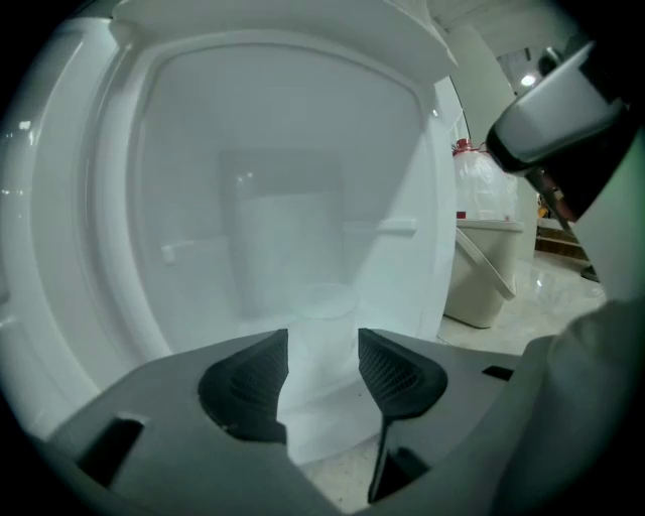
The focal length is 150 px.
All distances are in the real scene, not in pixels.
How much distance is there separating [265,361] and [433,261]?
0.558 ft

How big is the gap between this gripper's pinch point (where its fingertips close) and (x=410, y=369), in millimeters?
67

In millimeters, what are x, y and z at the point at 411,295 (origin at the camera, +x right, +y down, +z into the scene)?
(108, 48, 169)

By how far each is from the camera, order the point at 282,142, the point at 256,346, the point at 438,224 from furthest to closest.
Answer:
the point at 282,142
the point at 438,224
the point at 256,346

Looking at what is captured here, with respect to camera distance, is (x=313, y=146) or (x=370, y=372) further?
(x=313, y=146)

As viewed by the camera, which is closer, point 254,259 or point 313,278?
point 254,259

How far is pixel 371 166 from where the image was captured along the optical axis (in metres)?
0.19

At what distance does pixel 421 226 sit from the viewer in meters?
0.14

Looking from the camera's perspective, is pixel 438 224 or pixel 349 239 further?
pixel 349 239

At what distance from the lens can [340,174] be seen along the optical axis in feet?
0.83

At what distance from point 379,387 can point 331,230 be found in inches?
9.31

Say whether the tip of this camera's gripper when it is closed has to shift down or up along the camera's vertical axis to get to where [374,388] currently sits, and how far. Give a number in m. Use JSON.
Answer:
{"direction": "down", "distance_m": 0.029}

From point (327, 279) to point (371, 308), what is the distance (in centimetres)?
9.8

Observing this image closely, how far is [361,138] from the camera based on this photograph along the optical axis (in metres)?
0.19

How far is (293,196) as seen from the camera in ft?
0.76

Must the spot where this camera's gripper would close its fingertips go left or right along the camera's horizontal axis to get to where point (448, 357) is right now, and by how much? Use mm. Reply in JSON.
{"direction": "right", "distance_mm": 44}

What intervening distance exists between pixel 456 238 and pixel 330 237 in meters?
0.26

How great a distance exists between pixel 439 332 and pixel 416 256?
9.21 inches

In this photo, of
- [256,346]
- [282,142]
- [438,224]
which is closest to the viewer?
[256,346]

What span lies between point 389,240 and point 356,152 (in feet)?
0.48

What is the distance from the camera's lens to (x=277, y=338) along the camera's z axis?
8.4 centimetres

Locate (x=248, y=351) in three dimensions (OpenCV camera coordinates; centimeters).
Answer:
(-3.5, 4.5, 6.1)

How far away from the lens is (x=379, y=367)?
0.07 meters

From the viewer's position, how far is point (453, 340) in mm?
227

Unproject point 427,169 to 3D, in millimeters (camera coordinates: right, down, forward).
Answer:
(104, -87, 122)

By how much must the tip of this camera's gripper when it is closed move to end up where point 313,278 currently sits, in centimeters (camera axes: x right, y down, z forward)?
(-2.6, -1.3, 16.6)

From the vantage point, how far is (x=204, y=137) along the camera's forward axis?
15.3 centimetres
